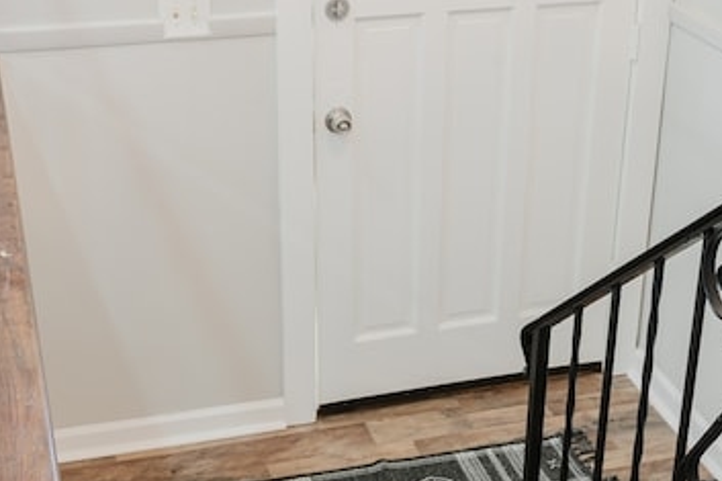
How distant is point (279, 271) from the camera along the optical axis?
380 centimetres

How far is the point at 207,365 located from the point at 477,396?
0.88 metres

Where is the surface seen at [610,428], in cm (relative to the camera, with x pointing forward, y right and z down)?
(397, 77, 58)

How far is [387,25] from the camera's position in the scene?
11.9 ft

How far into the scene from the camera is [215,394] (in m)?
3.90

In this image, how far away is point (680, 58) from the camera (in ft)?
12.3

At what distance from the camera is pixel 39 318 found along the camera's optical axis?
3.63 metres

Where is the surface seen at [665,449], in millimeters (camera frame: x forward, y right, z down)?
(3868, 918, 628)

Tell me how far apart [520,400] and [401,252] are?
65cm

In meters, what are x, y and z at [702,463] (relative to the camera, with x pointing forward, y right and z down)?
(3.79, 1.01, 0.66)

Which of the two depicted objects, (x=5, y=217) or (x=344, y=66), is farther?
(x=344, y=66)

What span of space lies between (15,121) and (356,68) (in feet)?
3.07

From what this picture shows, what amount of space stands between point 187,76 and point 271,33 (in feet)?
0.83

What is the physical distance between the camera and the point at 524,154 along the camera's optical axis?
12.7 feet

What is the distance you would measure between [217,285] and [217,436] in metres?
0.49

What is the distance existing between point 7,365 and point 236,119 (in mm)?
1917

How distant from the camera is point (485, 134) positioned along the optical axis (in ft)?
12.5

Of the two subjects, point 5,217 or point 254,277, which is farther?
point 254,277

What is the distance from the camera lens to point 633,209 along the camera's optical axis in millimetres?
3991

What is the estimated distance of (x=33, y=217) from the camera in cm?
353
